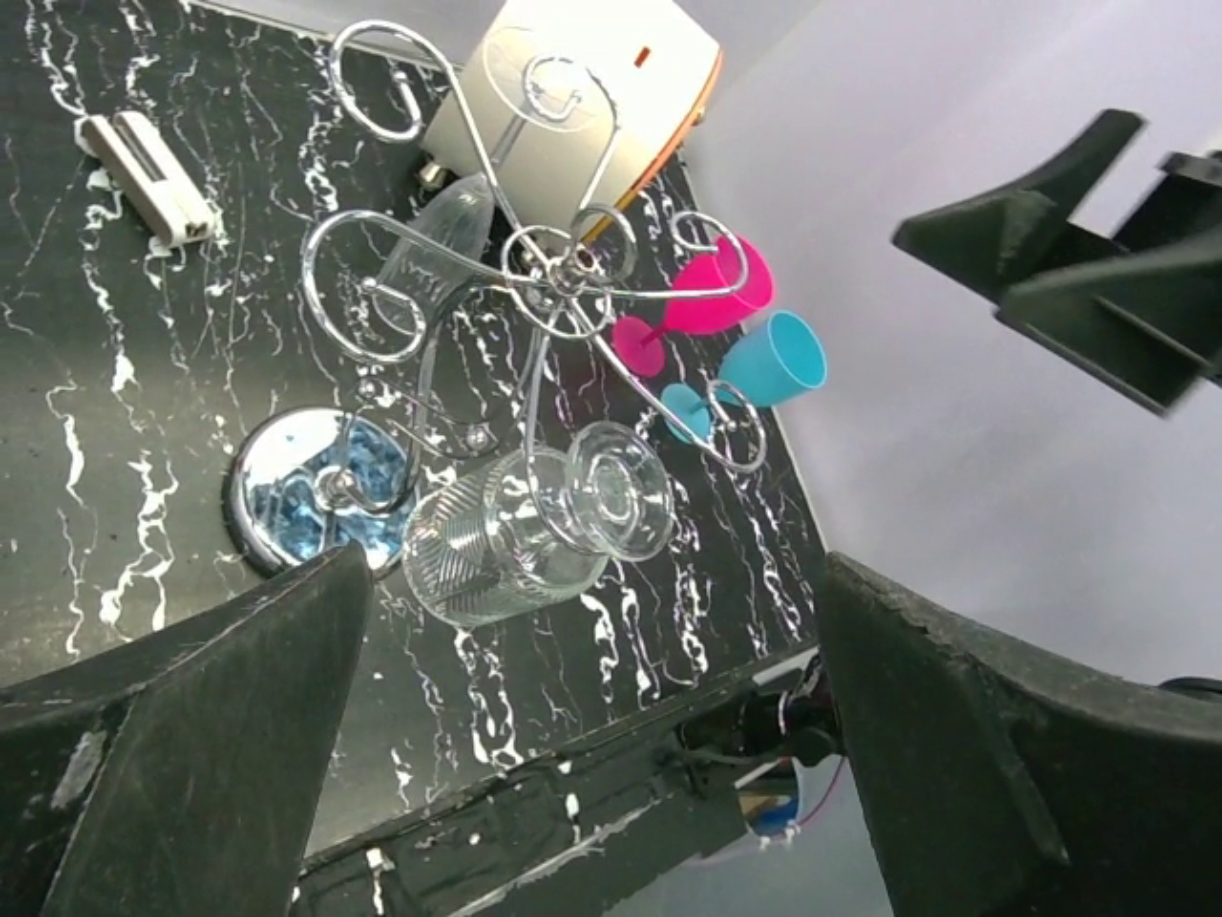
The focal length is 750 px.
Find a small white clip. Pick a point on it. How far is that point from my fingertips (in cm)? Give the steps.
Where the fingertips would meet: pixel (588, 559), depth ≈ 14.9 cm
Small white clip: pixel (125, 142), depth ≈ 54.1 cm
Ahead = object depth − fingertip depth = 54.1 − 14.9 = 39.2 cm
Right of the fingertips ≈ -34.4 cm
Down from the fingertips ≈ -25.4 cm
Distance = √(ahead² + right² + down²) = √(39.2² + (-34.4)² + (-25.4)²) = 58.0 cm
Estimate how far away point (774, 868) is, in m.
0.705
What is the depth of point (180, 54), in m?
0.623
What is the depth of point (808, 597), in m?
0.877
